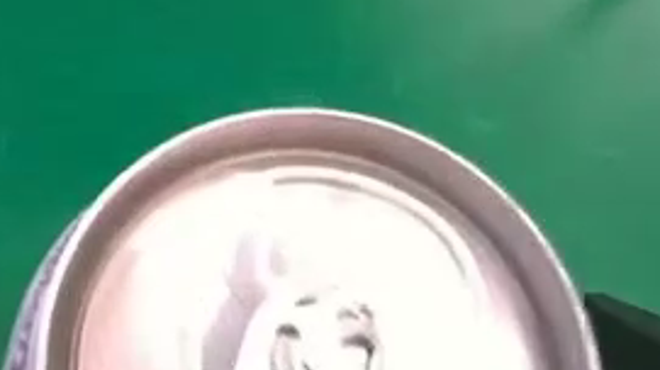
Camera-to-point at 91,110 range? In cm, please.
22.1 cm
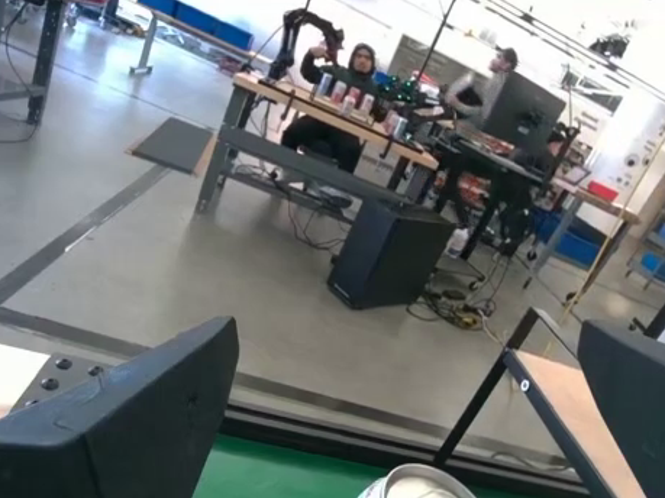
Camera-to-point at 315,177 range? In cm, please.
250.3 cm
